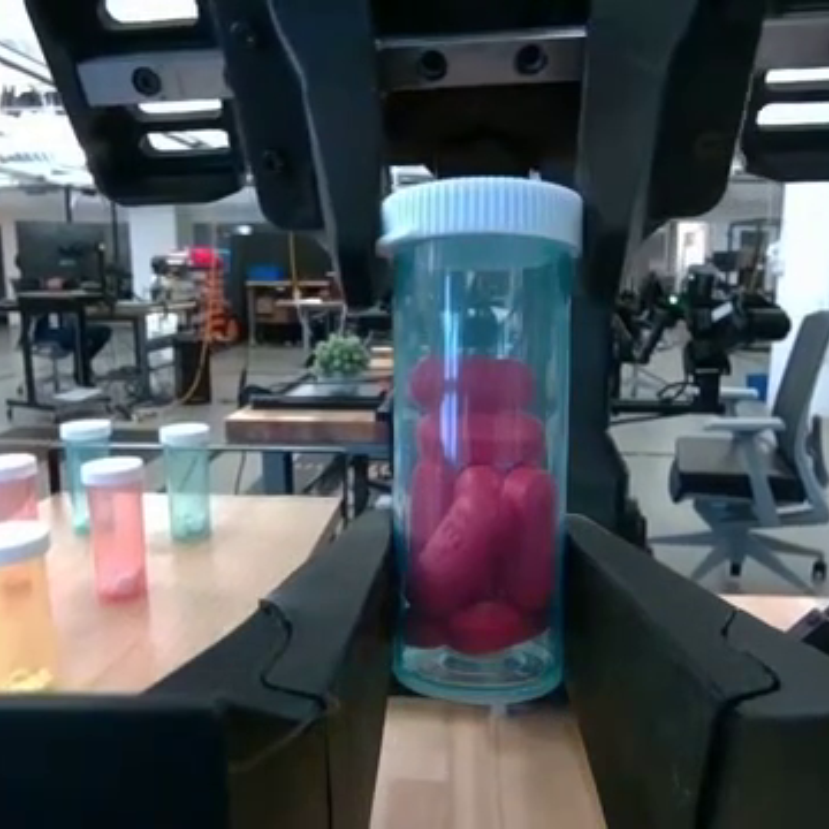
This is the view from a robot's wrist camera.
Question: Can you estimate how long the blue bottle @ <482, 242> is?
Answer: 65 millimetres.

Question: How far from the blue bottle @ <482, 242> is the yellow bottle @ <5, 549>?
Answer: About 206 millimetres, straight-line.

Question: Does the blue bottle @ <482, 242> surpass 10 millimetres in width?
Answer: yes

